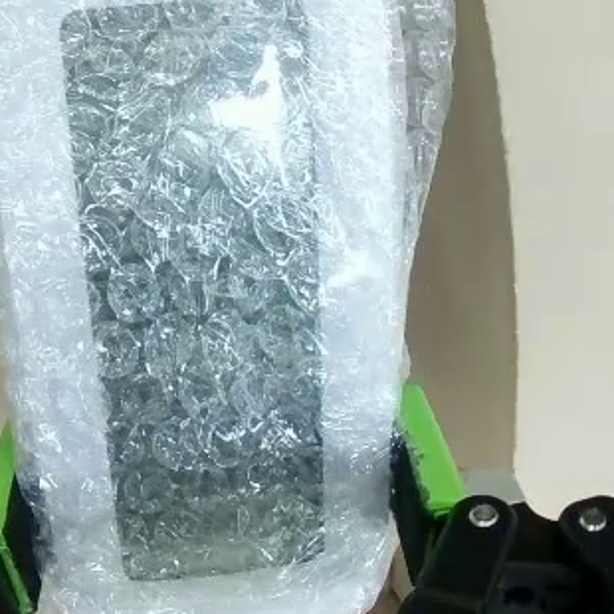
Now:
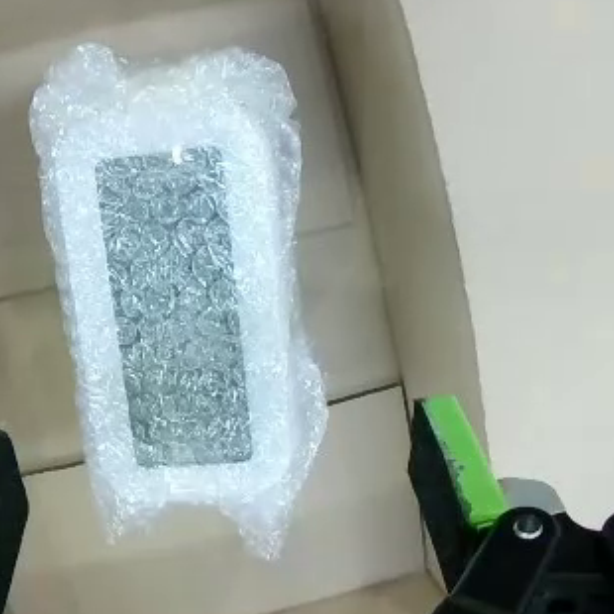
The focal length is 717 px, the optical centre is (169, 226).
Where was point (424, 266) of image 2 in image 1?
[446, 249]
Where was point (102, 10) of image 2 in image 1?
out of view
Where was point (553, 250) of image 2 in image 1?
out of view
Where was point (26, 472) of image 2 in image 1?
out of view
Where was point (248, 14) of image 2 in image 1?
out of view
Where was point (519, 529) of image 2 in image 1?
on the gripper
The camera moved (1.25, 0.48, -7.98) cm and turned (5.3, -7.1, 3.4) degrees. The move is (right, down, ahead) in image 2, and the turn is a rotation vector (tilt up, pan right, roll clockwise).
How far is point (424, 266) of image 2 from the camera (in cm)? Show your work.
In image 1: (446, 249)
Lens distortion: too large to triangulate
Estimated depth ≈ 29.7 cm
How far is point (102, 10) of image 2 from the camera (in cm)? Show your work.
In image 1: out of view, so can't triangulate
Estimated depth ≈ 32.3 cm
